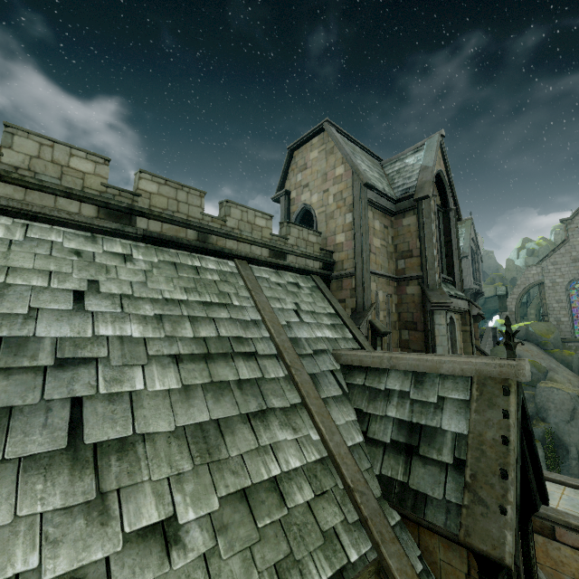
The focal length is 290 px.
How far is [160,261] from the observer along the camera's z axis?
28.7 ft

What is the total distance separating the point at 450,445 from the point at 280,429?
12.1 ft

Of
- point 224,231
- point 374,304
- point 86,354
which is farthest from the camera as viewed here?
point 374,304

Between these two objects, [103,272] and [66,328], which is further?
[103,272]

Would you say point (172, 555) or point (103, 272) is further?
point (103, 272)

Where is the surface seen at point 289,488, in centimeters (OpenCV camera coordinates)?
(-1, 387, 561)

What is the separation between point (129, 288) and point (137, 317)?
3.24ft

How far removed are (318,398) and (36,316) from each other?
21.2 ft

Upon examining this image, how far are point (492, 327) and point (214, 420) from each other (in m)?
36.5

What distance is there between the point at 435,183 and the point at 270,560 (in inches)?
706

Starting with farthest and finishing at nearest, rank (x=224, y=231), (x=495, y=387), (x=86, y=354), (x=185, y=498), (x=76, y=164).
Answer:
(x=224, y=231) > (x=76, y=164) > (x=495, y=387) > (x=86, y=354) > (x=185, y=498)

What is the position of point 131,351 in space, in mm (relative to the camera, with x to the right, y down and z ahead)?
(-3293, 1293, 6039)

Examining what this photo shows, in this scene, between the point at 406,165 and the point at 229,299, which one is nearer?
the point at 229,299

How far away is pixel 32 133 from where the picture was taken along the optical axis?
729 cm

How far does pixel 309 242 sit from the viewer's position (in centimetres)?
1366

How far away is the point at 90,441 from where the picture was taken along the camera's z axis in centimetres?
454

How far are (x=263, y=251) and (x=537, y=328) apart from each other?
124 feet

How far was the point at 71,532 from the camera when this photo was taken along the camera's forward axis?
3721 mm

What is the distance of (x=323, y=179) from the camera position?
52.1ft

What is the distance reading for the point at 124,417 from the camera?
504cm

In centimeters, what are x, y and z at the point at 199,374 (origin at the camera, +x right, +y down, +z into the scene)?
(-201, 191, 646)

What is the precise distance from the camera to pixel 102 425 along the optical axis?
4781 mm

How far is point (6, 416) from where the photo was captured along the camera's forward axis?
167 inches
